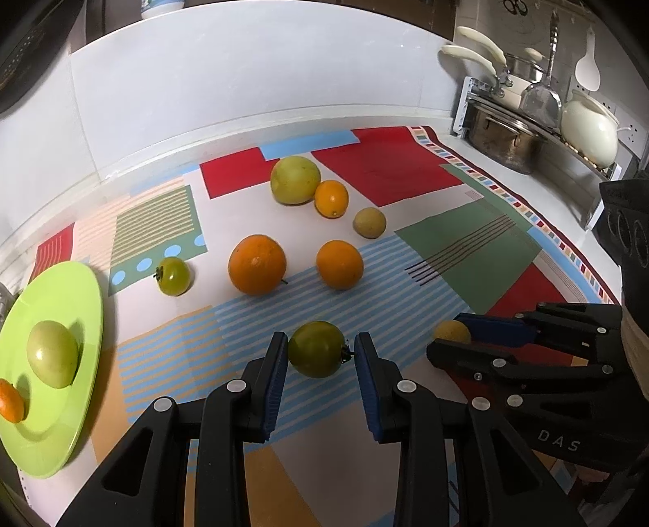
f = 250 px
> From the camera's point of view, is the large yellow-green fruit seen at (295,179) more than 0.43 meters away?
No.
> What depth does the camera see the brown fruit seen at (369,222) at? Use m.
0.210 meters.
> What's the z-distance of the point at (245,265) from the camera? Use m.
0.154 meters.
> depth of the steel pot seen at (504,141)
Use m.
0.397 meters.
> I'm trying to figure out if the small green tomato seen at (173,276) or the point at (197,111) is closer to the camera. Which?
The small green tomato seen at (173,276).
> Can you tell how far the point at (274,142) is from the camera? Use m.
0.335 meters.
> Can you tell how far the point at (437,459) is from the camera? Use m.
0.044 meters.
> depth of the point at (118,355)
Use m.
0.130 meters.
